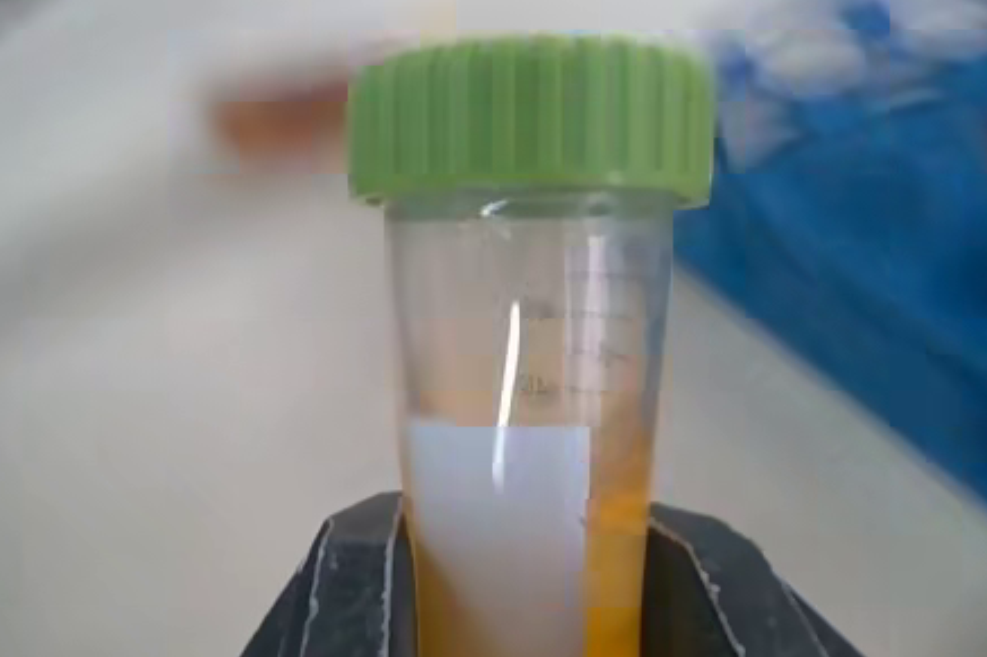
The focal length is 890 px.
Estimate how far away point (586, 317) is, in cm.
7.7
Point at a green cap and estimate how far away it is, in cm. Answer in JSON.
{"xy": [558, 111], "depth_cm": 7.1}
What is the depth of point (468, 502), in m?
0.080
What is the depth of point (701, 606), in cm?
7.5
